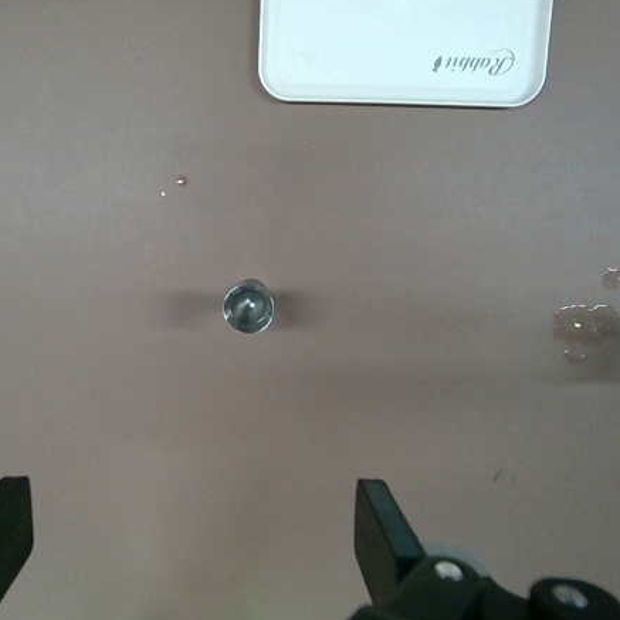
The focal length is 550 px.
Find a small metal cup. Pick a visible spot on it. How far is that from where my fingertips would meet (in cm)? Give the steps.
Where the fingertips would meet: pixel (194, 512), depth ≈ 16.4 cm
Small metal cup: pixel (247, 301), depth ≈ 51.9 cm
Ahead = object depth - fingertip depth = 51.9 - 16.4 = 35.5 cm
Right of the fingertips ≈ 2.8 cm
Down from the fingertips ≈ -6.5 cm
Total distance = √(ahead² + right² + down²) = √(35.5² + 2.8² + (-6.5)²) = 36.2 cm
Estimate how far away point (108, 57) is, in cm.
60.0
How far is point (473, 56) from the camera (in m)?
0.591
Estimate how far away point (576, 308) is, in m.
0.625
